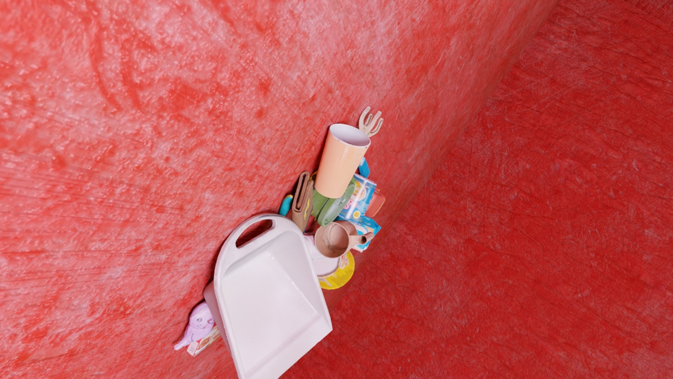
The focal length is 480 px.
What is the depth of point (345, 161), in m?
0.843
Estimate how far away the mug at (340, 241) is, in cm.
114.3
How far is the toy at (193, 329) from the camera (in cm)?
86.7
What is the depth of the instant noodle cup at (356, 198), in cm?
120.7
